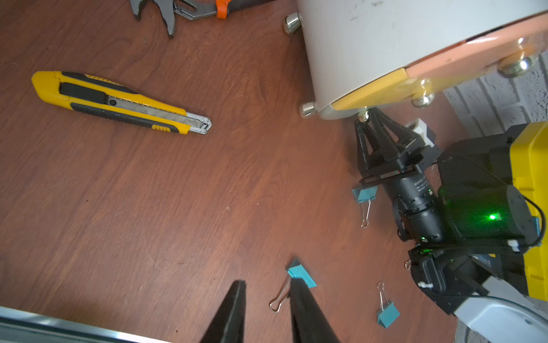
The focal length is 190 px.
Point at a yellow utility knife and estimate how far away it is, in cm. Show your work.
Position in the image: (84, 93)
Endpoints: (116, 120), (125, 87)
Size in pixels = √((125 − 116)² + (120 − 87)²) = 34 px
Real size ≈ 3.4 cm
Distance from the camera = focal length × real size ÷ size in pixels = 190 × 3.4 ÷ 34 = 19.0 cm
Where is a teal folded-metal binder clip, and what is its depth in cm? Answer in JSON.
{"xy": [364, 194], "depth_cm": 37.7}
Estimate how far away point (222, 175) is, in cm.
26.6
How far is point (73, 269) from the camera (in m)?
0.198
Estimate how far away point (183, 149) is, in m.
0.243
